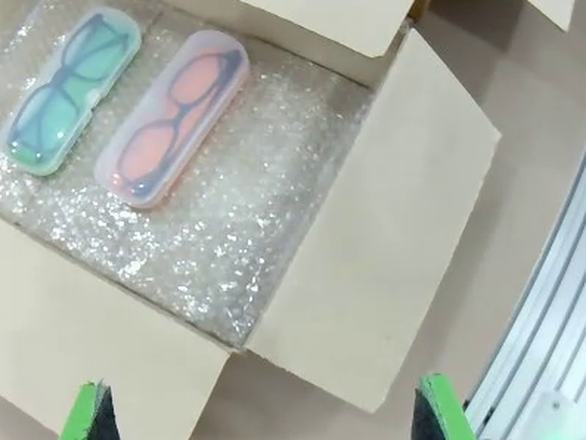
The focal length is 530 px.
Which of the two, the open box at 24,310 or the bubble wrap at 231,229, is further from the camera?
The bubble wrap.
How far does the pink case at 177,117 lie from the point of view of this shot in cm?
42.2 centimetres.
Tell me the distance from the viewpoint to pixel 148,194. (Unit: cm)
41.6 centimetres.
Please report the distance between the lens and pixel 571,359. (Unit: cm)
54.8 centimetres.
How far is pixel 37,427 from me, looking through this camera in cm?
37.3 centimetres.
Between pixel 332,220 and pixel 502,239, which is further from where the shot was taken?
Pixel 502,239.
